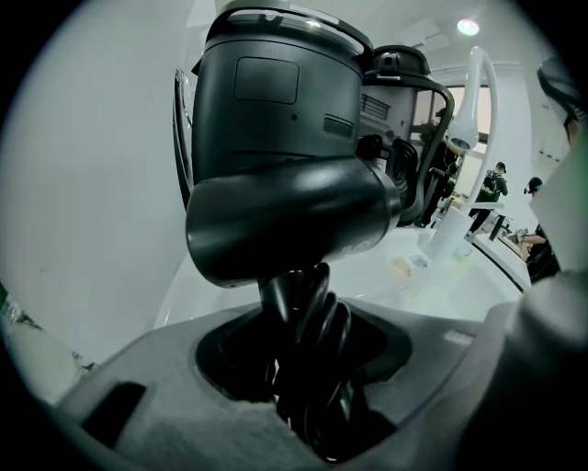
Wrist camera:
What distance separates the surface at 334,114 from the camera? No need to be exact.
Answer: 0.32 m
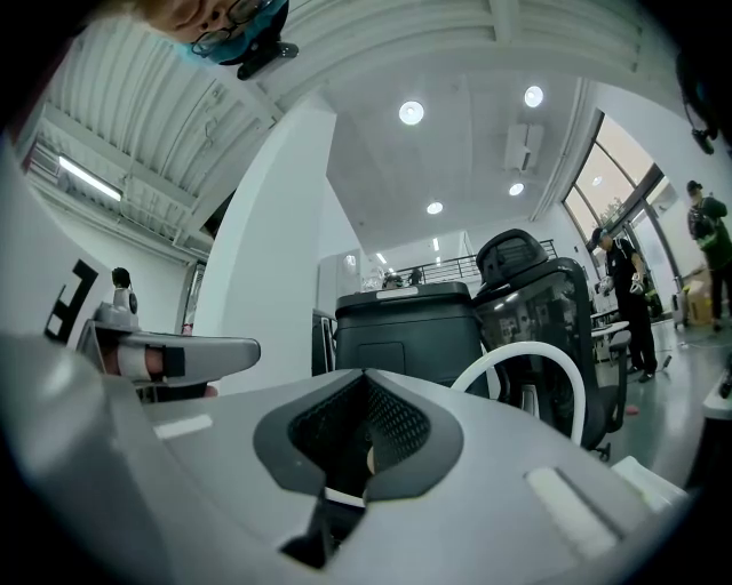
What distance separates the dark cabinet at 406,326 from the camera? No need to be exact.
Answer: 0.54 m
